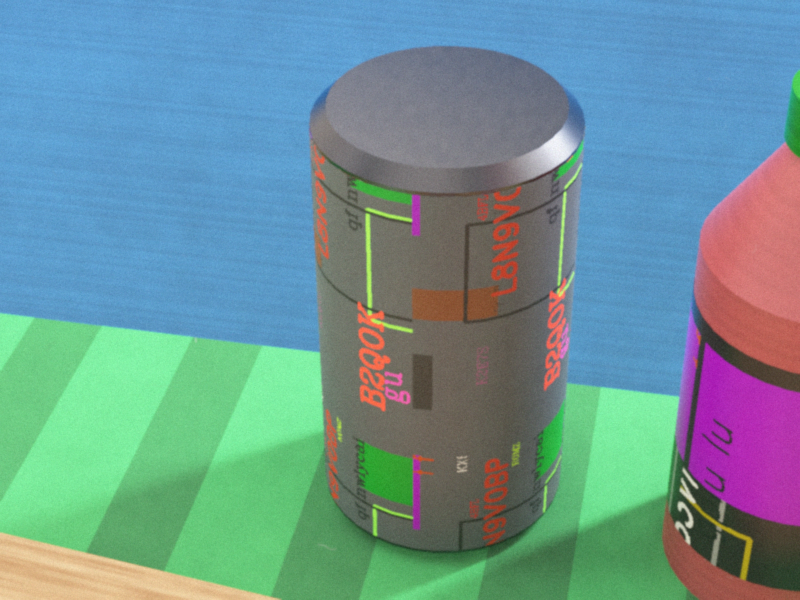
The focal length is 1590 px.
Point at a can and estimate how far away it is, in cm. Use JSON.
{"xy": [445, 291], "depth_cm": 37.2}
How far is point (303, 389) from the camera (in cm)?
48.4
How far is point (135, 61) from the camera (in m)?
0.756
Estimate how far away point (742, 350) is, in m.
0.364
